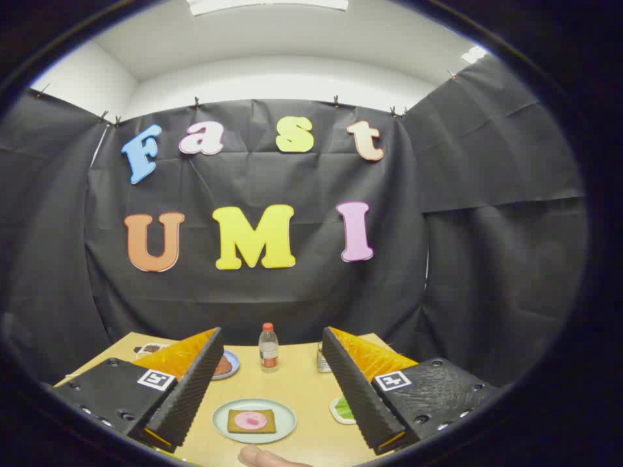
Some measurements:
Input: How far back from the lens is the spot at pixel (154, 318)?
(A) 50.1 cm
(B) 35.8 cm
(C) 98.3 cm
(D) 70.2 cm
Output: (D) 70.2 cm
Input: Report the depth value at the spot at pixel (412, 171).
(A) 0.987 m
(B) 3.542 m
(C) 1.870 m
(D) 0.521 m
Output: (A) 0.987 m
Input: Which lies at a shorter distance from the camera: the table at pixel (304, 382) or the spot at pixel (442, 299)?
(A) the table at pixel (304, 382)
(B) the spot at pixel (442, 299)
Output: (A) the table at pixel (304, 382)
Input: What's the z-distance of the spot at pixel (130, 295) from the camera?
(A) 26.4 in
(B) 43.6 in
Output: (A) 26.4 in
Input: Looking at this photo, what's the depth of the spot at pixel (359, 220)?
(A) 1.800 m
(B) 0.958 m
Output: (B) 0.958 m
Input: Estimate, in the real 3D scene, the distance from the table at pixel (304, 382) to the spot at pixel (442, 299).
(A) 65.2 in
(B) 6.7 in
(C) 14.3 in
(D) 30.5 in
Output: (D) 30.5 in
